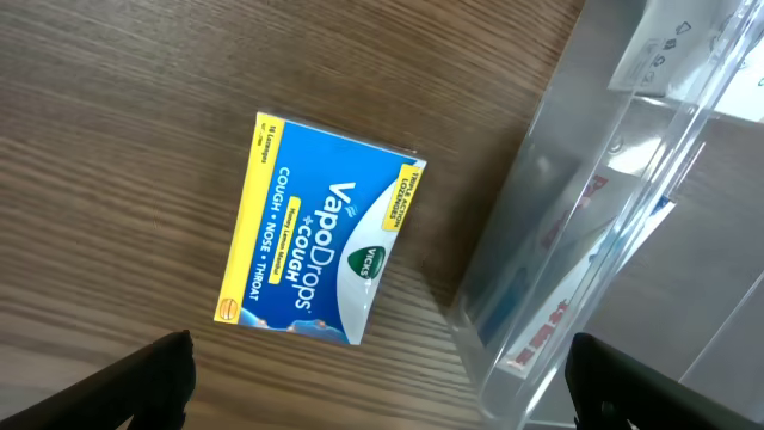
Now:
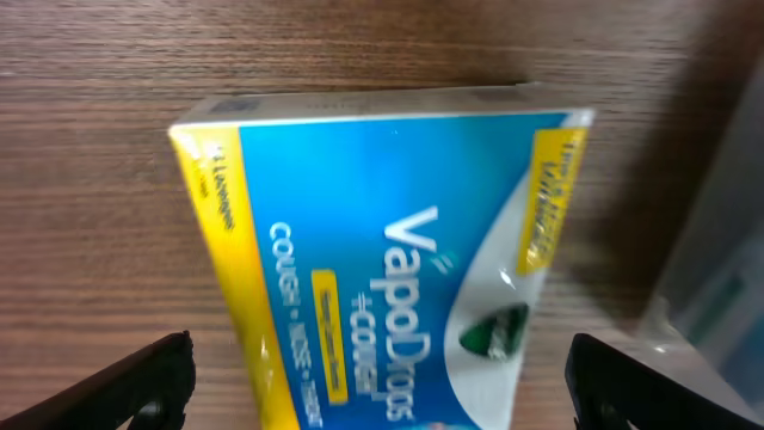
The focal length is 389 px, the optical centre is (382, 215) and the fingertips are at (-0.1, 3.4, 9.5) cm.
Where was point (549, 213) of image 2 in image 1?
[403, 203]
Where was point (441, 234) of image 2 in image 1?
[353, 196]
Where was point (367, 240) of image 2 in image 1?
[321, 188]
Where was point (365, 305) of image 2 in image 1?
[309, 223]
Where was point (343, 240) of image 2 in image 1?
[310, 185]
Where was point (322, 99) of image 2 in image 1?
[319, 125]
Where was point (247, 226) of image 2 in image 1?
[271, 164]
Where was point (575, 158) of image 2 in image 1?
[417, 180]
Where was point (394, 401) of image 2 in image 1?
[303, 294]
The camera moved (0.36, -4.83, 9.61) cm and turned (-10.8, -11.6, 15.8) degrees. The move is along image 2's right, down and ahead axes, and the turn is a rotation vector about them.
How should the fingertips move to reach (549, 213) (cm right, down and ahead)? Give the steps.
Same point in image 1: (403, 203)
Lens distortion: small
Corrected for the turn = (403, 203) rotated by (10.8, 11.6, -15.8) degrees = (470, 111)
Disparity in y = 111 - 213 = -102 px
Pixels from centre = 111 - 215 = -104 px
Depth = (focal length × move down - pixels from centre × move ahead) / disparity = (389 × (-4.83) - (-104) × 9.61) / (-102) = (-1878.87 - (-999.44)) / (-102) = -879.43 / (-102) = 8.6 cm
Right of the camera = (x - centre x) × depth / focal length = (549 - 382) × 8.6 / 389 = 3.7 cm
Down from the camera = (y - centre y) × depth / focal length = (213 - 215) × 8.6 / 389 = 0.0 cm
Offset = (right, down, depth) - fingertips = (3.7, 0.0, 8.6) - (-0.1, 3.4, 9.5) = (3.8, -3.4, -0.9) cm
Between the fingers? no
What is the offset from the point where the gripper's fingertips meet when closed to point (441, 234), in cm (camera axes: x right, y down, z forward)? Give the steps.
Same point in image 1: (353, 196)
Lens distortion: small
Corrected for the turn = (353, 196) rotated by (10.8, 11.6, -15.8) degrees = (417, 119)
Disparity in y = 119 - 234 = -115 px
Pixels from centre = 119 - 215 = -96 px
Depth = (focal length × move down - pixels from centre × move ahead) / disparity = (389 × (-4.83) - (-96) × 9.61) / (-115) = (-1878.87 - (-922.56)) / (-115) = -956.31 / (-115) = 8.3 cm
Right of the camera = (x - centre x) × depth / focal length = (441 - 382) × 8.3 / 389 = 1.3 cm
Down from the camera = (y - centre y) × depth / focal length = (234 - 215) × 8.3 / 389 = 0.4 cm
Offset = (right, down, depth) - fingertips = (1.3, 0.4, 8.3) - (-0.1, 3.4, 9.5) = (1.4, -3.0, -1.2) cm
Between the fingers? no
